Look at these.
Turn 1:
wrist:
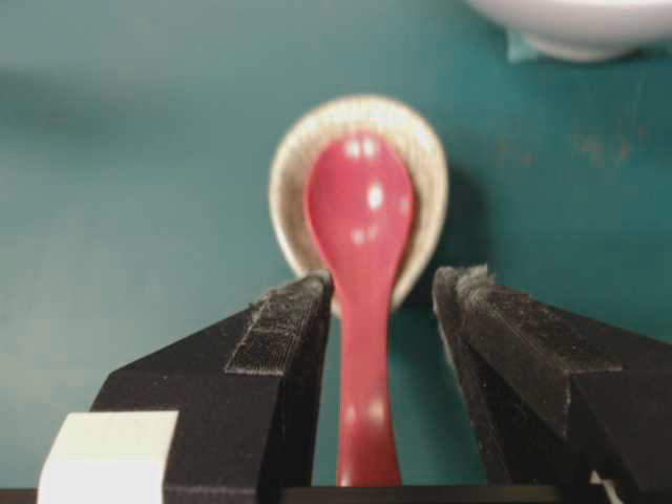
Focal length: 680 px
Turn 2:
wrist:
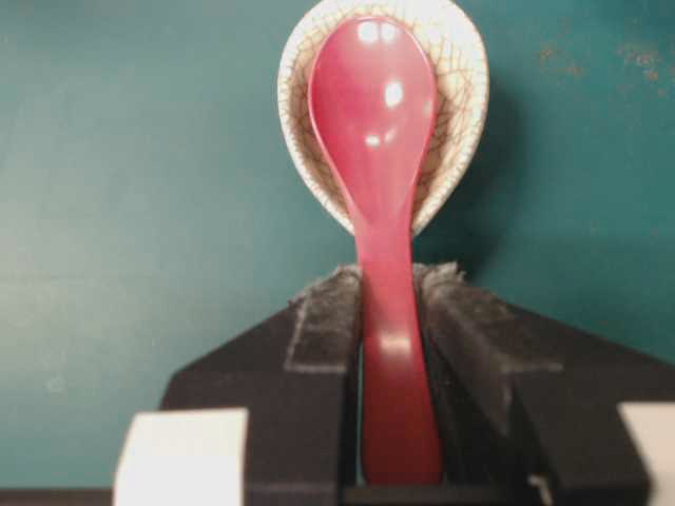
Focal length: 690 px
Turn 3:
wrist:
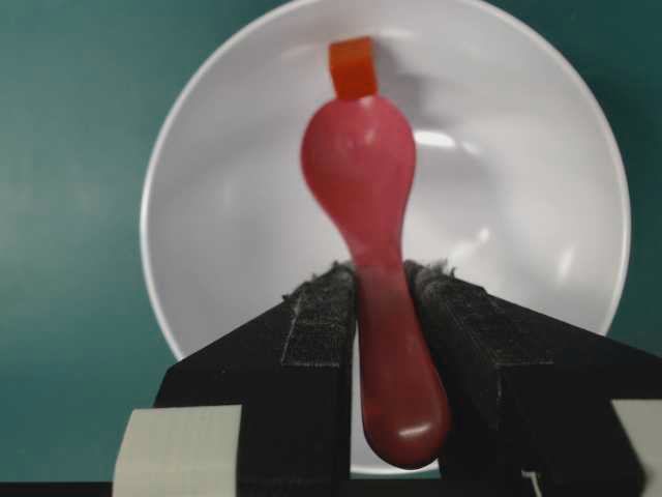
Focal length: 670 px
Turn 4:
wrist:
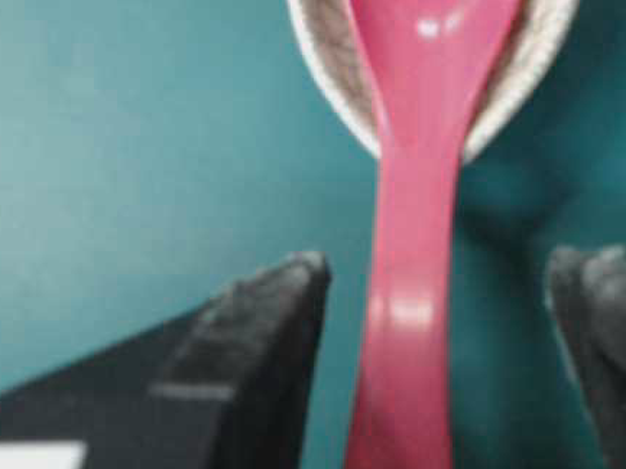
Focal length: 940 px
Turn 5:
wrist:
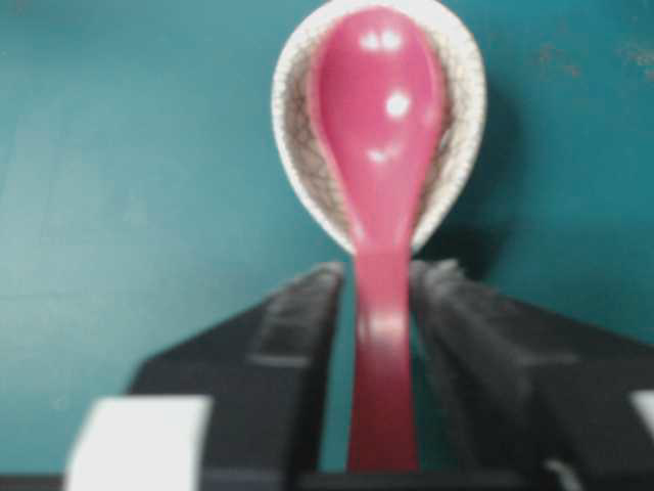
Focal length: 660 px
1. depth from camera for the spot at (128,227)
Approximately 224 mm.
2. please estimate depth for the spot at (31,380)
Approximately 208 mm.
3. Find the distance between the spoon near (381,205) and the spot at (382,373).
Approximately 48 mm.
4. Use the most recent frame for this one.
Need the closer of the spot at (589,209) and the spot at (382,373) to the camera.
The spot at (382,373).
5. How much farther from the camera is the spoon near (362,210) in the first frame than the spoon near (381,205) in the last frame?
60 mm.
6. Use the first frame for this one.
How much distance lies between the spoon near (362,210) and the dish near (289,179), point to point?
Approximately 30 mm.
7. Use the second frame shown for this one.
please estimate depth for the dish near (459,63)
Approximately 212 mm.
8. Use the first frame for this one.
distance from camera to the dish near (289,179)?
Approximately 254 mm.
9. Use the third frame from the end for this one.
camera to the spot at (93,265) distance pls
Approximately 308 mm.
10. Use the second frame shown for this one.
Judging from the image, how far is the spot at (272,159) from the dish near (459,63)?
Approximately 68 mm.
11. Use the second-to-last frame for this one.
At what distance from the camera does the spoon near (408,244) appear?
Approximately 168 mm.
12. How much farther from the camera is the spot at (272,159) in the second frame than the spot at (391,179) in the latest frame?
40 mm.
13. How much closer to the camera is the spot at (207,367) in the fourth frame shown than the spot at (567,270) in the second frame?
110 mm.
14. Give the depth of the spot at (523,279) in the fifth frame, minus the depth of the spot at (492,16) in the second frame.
-47 mm.
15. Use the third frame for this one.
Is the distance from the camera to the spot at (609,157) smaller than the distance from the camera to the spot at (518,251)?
Yep.
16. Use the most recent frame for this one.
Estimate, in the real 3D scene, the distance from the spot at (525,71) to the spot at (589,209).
Approximately 54 mm.
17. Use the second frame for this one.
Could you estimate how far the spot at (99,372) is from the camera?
Approximately 207 mm.
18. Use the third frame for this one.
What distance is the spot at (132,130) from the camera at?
Approximately 307 mm.
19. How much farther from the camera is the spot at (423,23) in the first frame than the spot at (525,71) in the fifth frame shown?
92 mm.
